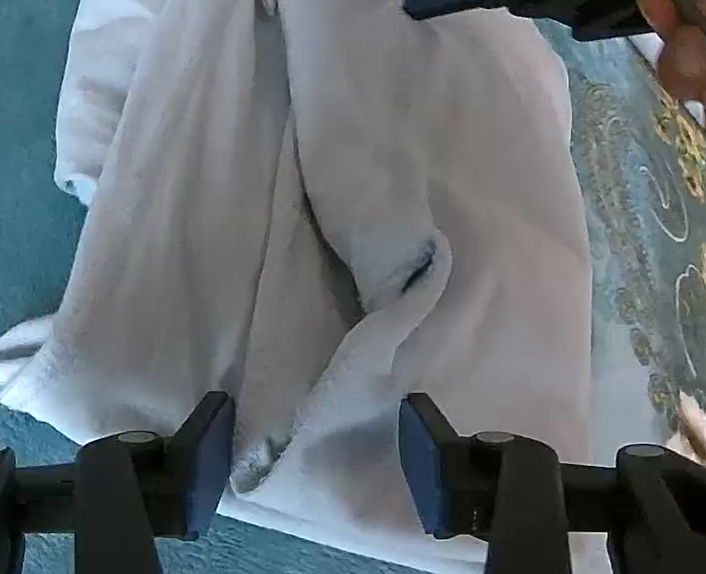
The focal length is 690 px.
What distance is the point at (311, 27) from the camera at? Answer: 204 millimeters
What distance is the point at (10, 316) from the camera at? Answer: 148 millimeters
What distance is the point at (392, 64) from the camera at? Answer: 219 millimeters
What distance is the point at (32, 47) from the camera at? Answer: 170 millimeters
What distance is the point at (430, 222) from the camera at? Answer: 194 millimeters
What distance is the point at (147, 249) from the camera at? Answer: 156 millimeters
